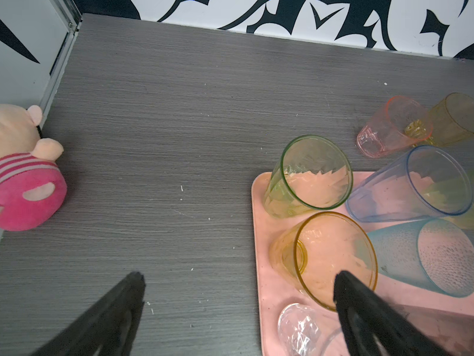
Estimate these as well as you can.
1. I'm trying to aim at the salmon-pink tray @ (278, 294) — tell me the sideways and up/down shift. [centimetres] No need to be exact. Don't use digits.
Right by seven centimetres / down by twenty centimetres.
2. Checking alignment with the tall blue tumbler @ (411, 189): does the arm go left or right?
Right.
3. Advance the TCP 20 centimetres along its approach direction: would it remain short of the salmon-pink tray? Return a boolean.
False
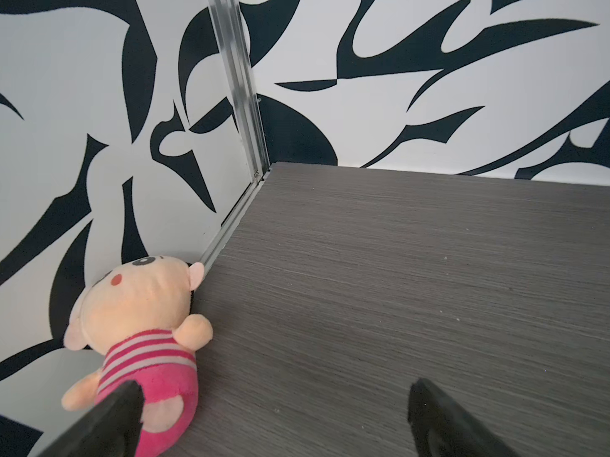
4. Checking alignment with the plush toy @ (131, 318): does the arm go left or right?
Left.
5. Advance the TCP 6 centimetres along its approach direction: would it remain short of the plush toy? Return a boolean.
True
